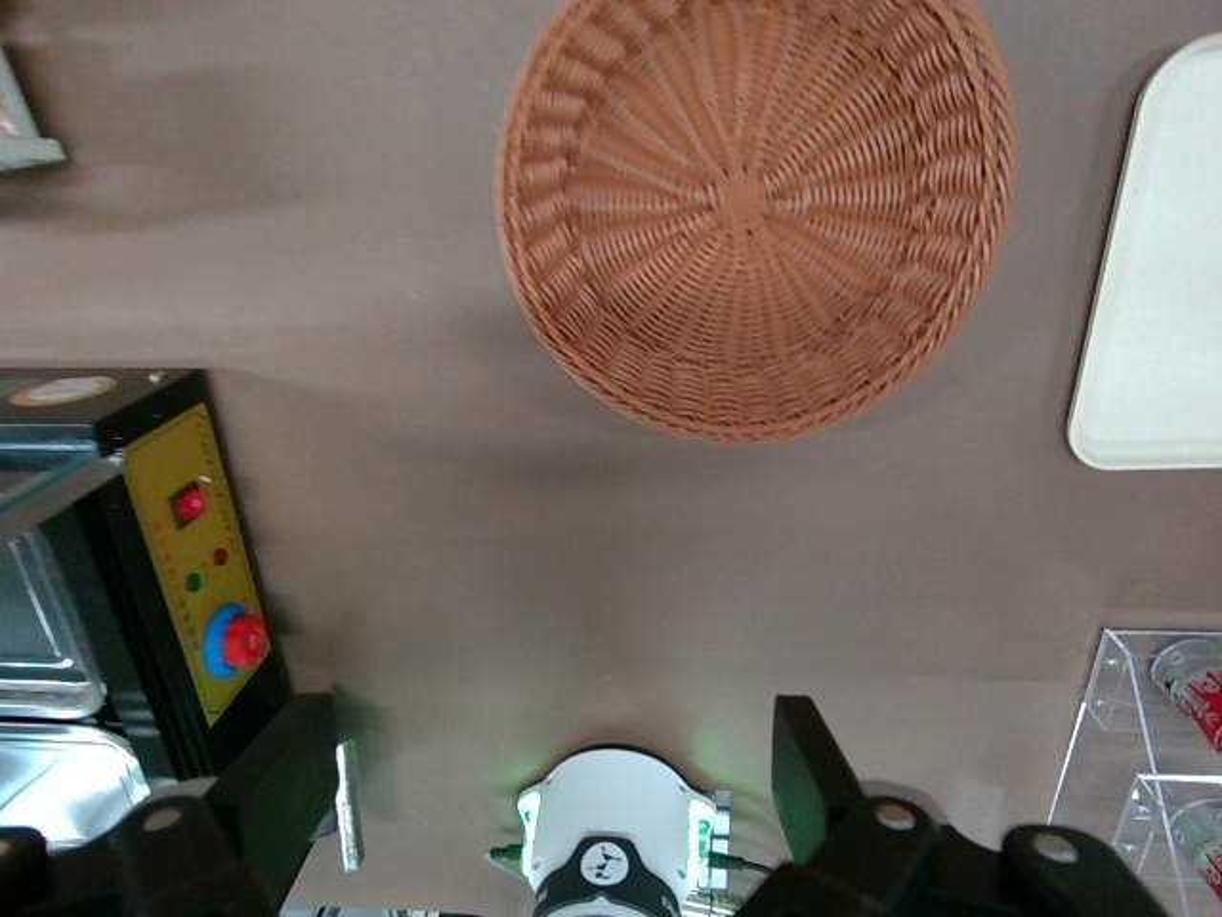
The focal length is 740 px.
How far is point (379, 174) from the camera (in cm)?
48.7
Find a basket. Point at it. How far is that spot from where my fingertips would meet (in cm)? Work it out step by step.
Where the fingertips would meet: at (561, 705), depth ≈ 16.3 cm
Basket: at (753, 191), depth ≈ 46.0 cm
Forward = object depth - fingertip depth = 46.0 - 16.3 = 29.7 cm
Right of the fingertips ≈ 9.7 cm
Down from the fingertips ≈ -22.4 cm
Total distance = √(forward² + right² + down²) = √(29.7² + 9.7² + (-22.4)²) = 38.4 cm
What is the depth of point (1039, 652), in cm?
59.9
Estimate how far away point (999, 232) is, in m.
0.42
